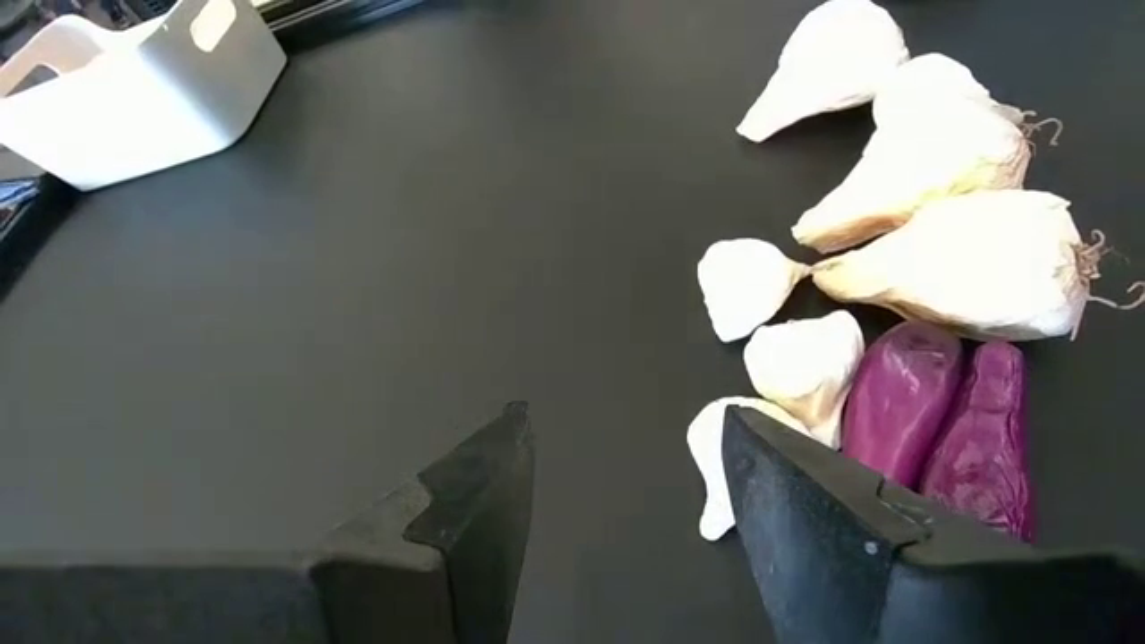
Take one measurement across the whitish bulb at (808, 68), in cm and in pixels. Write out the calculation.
Real size ≈ 3.7 cm
Edges: (785, 47), (851, 107)
Size in pixels = √((851 − 785)² + (107 − 47)²) = 89 px
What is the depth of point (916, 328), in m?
0.150
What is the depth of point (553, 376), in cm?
21.7
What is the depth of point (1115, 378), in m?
0.155
